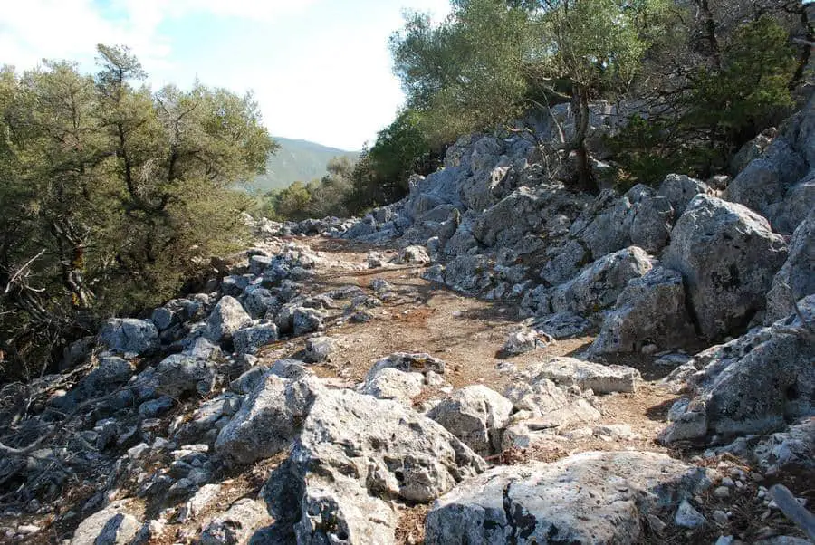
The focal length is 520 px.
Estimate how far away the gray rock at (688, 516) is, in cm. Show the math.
Edges: (679, 504), (702, 526)
True span ≈ 24.6 cm
Apparent span = √((702 - 679)² + (526 - 504)²) = 32 px
Depth = focal length × true span / apparent span = 520 × 24.6 / 32 = 399.8 cm
